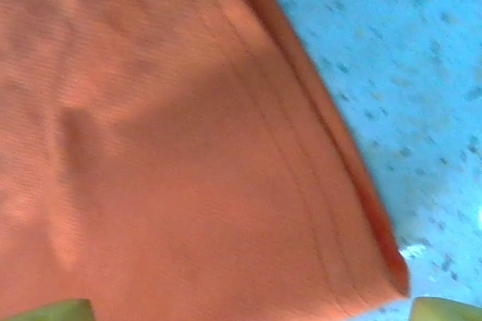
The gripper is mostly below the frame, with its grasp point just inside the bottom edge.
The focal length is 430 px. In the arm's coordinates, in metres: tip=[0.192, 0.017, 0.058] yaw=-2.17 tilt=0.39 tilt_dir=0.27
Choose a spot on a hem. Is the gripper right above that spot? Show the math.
Hem: at (326, 174)
Where the gripper would land: (290, 246)
Offset right in the image ≈ 0.010 m
Offset up in the image ≈ 0.023 m
Image right, in the arm's axes = (cos(yaw), sin(yaw)) = (cos(-2.17), sin(-2.17)) = (-0.564, -0.826)
Image up, in the arm's axes = (-sin(yaw), cos(yaw)) = (0.826, -0.564)
Move = offset right × image right + offset up × image up = 0.010 × (-0.564, -0.826) + 0.023 × (0.826, -0.564) = (0.013, -0.021) m
New position = tip + move = (0.192, 0.017) + (0.013, -0.021) = (0.205, -0.004) m
Length of the move = √(0.013² + (-0.021)²) = 0.025 m
Lined up (within 0.02 m)? 0.025 ≥ 0.02, so no
